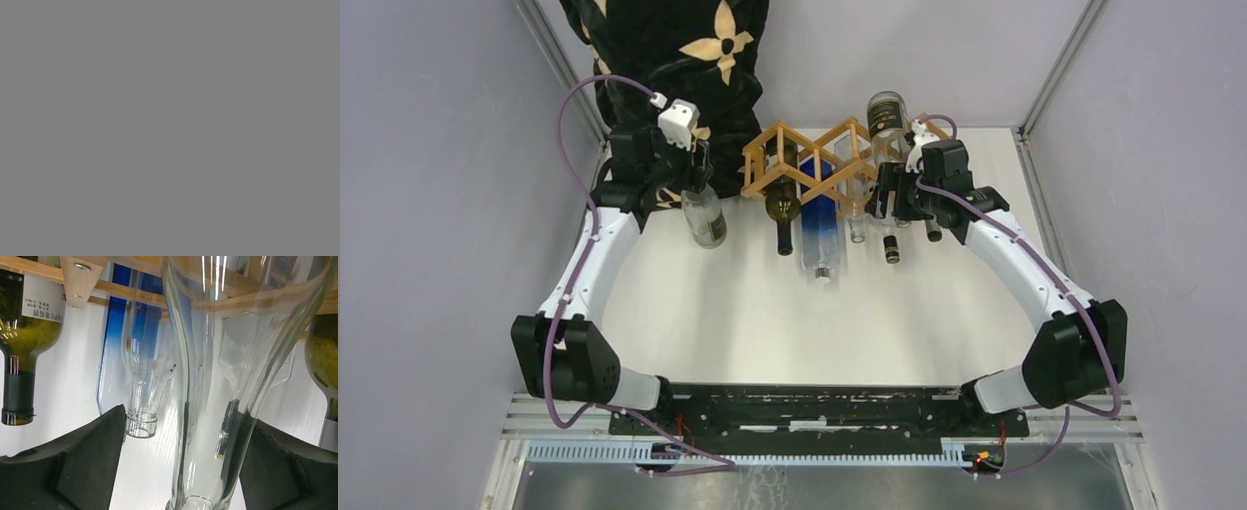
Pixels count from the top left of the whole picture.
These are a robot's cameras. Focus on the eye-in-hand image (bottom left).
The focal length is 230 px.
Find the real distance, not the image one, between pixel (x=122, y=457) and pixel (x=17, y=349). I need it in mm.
About 236mm, straight-line.
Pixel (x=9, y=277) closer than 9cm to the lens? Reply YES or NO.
NO
